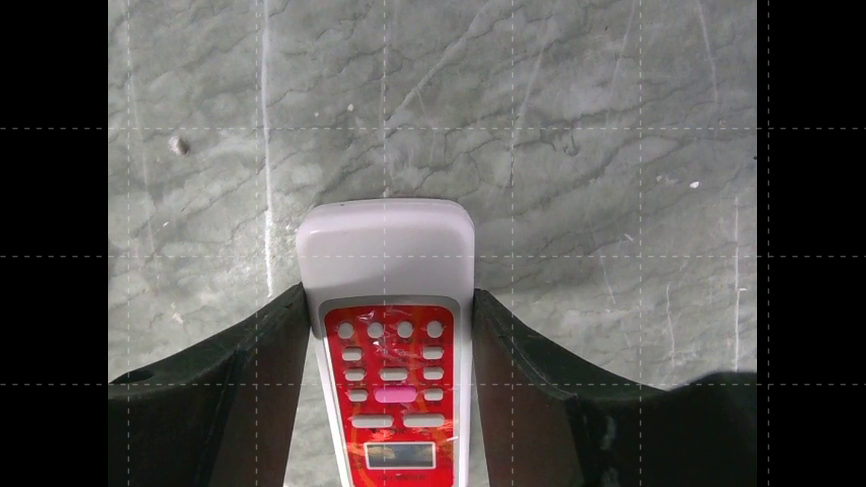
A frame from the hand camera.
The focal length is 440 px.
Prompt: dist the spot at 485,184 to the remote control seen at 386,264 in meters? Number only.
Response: 0.040

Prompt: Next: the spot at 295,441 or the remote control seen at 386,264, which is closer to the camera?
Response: remote control seen at 386,264

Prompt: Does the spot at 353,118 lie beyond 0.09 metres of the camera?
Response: yes

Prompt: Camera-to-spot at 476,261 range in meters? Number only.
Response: 0.152

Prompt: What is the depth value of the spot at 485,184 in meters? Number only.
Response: 0.139

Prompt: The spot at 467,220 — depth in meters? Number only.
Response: 0.130

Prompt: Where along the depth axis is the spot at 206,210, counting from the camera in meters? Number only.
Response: 0.142

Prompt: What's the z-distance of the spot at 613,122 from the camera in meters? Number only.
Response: 0.131

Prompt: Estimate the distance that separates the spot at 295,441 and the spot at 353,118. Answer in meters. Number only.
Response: 0.147

